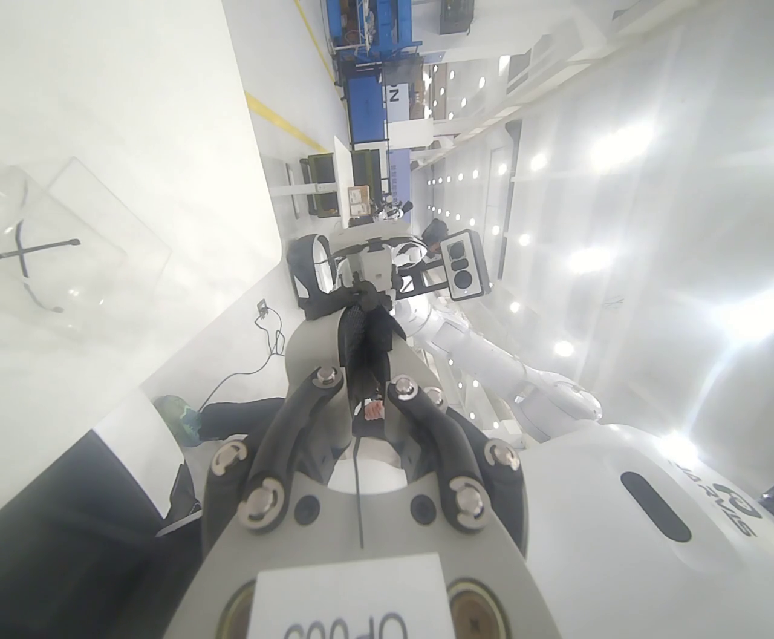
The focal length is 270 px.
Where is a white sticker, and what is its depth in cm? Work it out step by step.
Position in the image: (396, 598)
Opposite edges: (254, 596), (446, 596)
Apparent size = 446 − 254 = 192 px
Real size ≈ 3.5 cm
Distance from the camera = focal length × real size / apparent size = 270 × 3.5 / 192 = 4.9 cm
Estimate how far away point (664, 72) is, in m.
3.47
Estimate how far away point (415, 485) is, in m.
0.07
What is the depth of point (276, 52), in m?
2.33
